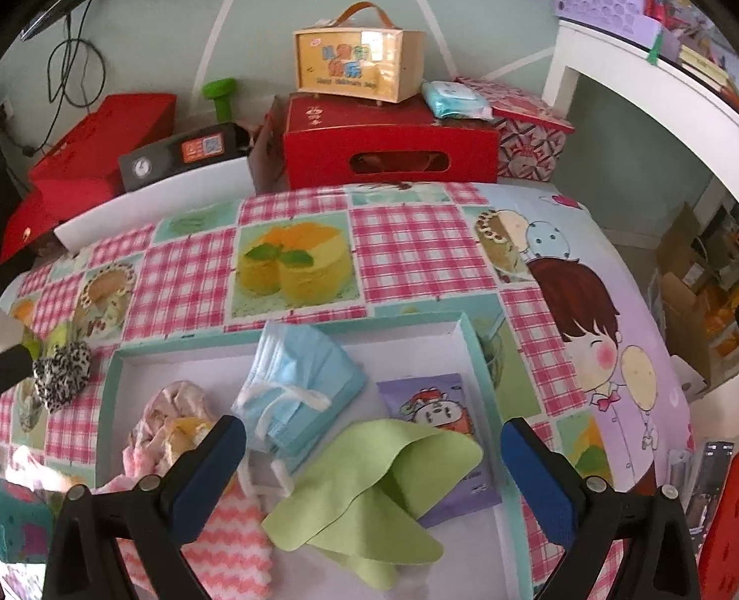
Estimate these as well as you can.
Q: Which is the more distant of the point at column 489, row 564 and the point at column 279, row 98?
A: The point at column 279, row 98
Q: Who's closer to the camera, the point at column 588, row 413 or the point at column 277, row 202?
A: The point at column 588, row 413
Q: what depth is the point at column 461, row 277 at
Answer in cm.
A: About 27.0cm
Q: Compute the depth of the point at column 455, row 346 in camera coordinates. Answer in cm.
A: About 22.4cm
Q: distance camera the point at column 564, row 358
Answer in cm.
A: About 22.1cm
